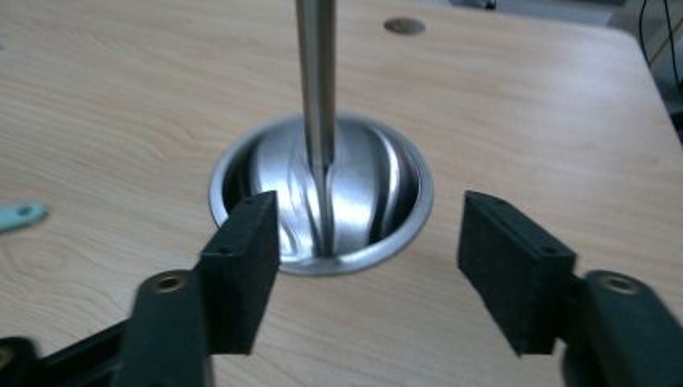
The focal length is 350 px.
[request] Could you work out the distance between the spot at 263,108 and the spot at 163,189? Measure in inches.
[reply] about 4.2 inches
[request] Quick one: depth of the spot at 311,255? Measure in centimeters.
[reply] about 19.3 centimeters
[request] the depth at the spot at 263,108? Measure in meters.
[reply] about 0.293 meters
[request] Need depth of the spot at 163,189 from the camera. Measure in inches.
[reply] about 9.1 inches
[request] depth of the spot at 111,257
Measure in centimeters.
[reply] about 19.6 centimeters
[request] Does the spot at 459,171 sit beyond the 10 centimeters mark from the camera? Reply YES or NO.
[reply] YES
